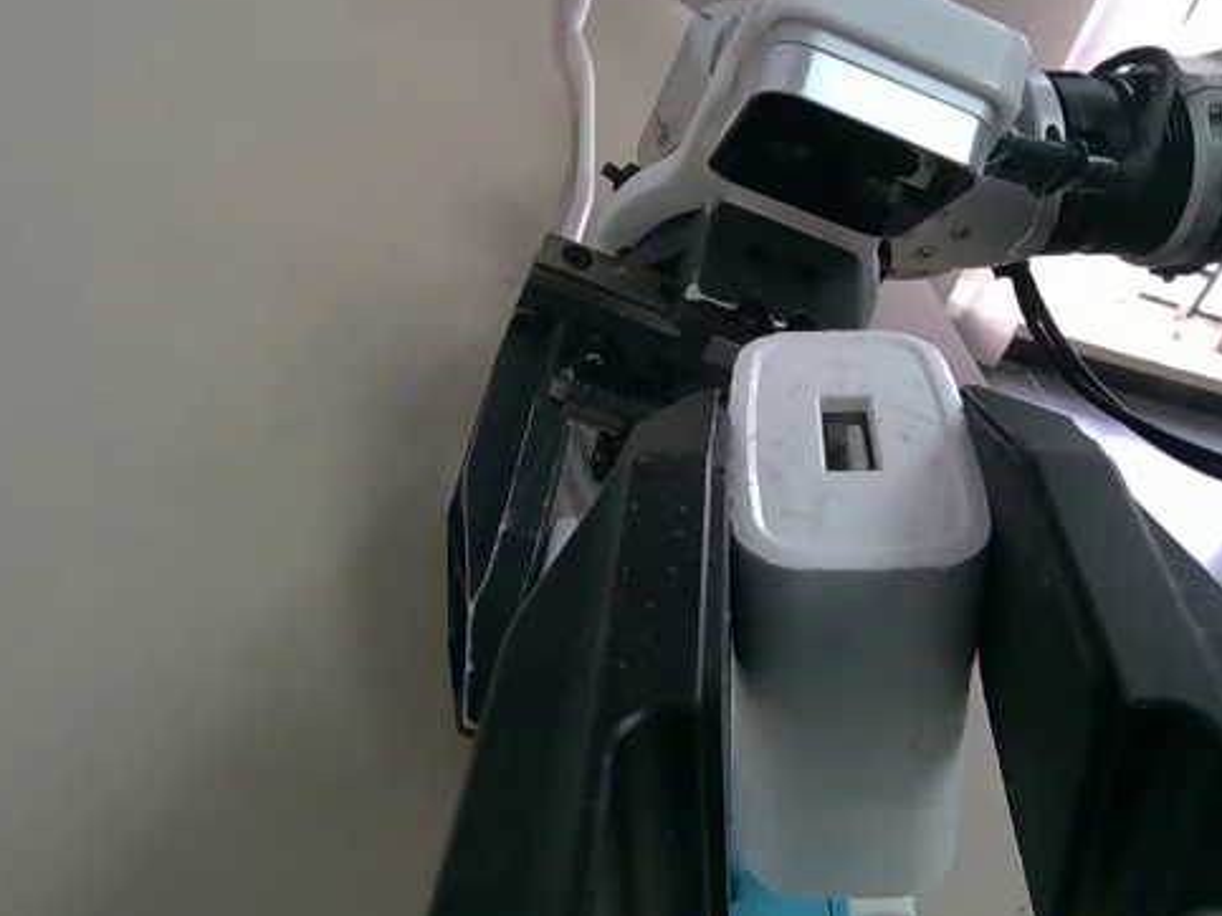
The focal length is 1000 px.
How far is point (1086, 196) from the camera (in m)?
0.273
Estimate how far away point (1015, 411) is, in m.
0.091
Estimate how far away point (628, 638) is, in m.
0.062
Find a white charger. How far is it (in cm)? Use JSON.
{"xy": [848, 636], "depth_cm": 8.1}
